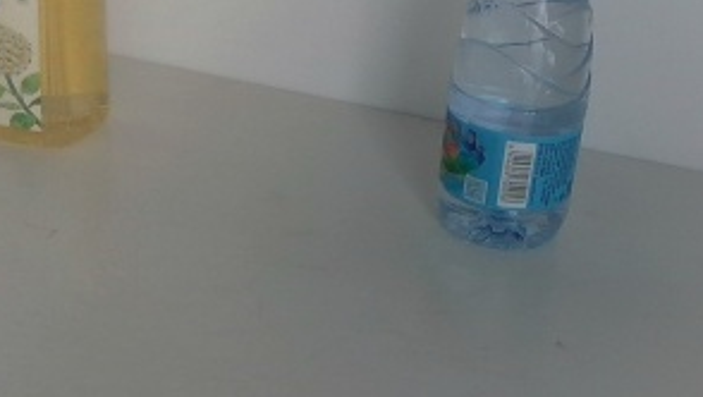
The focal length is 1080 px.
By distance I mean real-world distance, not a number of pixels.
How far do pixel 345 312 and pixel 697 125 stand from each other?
0.27m

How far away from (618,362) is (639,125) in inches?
8.81

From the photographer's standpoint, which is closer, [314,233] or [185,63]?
[314,233]

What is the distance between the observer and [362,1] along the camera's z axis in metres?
0.64

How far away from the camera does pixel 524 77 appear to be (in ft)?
1.58

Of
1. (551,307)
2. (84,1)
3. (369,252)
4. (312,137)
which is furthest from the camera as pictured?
(312,137)

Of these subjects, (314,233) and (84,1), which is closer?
(314,233)

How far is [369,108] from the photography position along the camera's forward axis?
2.226 feet

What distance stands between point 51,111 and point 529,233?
252mm

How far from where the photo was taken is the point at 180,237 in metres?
0.51

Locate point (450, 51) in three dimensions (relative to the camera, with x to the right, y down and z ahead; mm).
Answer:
(59, -87, 642)

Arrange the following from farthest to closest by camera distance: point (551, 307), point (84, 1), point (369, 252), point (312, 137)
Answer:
point (312, 137), point (84, 1), point (369, 252), point (551, 307)

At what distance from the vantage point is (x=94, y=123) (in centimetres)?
59.9

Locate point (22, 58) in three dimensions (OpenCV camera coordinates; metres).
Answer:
(-0.161, -0.068, 0.556)

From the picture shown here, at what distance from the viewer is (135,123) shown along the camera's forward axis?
625mm

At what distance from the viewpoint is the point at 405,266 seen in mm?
500

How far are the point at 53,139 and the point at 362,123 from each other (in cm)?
17.9

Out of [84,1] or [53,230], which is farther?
[84,1]

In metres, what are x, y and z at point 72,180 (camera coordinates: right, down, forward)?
(-0.136, -0.008, 0.550)

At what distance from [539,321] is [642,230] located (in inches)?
4.75

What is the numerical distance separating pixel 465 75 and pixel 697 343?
0.16m

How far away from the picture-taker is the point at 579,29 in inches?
19.09

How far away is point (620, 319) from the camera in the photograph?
474mm
